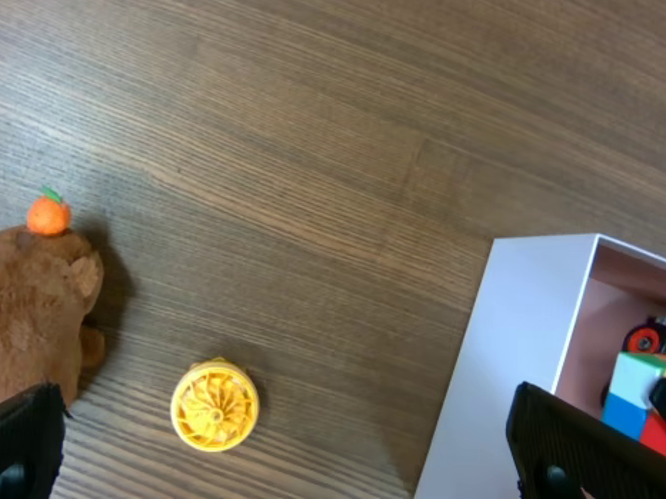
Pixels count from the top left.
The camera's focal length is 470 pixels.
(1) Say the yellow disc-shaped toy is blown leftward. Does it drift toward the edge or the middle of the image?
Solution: The edge
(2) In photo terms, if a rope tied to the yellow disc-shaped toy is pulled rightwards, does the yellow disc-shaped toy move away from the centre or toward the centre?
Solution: Toward the centre
